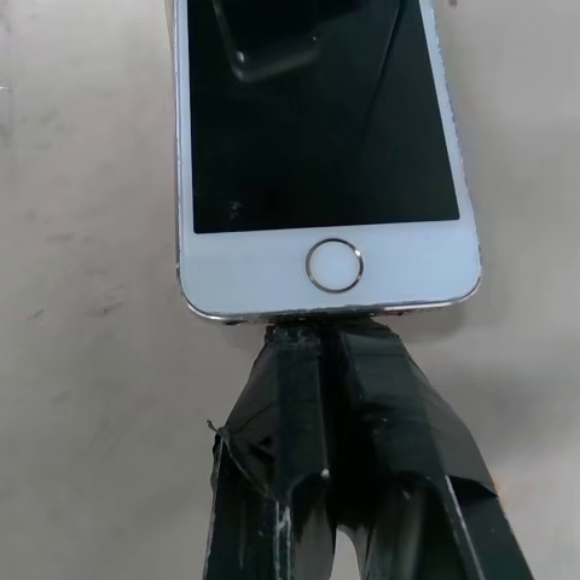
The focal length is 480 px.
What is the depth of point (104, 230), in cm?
10.5
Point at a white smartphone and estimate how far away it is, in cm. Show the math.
Location: (324, 202)
Endpoints: (177, 161), (461, 156)
Size in pixels = √((461 - 177)² + (161 - 156)²) = 284 px
Real size ≈ 5.7 cm
Distance from the camera = focal length × real size / size in pixels = 480 × 5.7 / 284 = 9.6 cm
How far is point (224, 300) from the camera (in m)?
0.087
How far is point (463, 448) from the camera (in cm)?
6.2
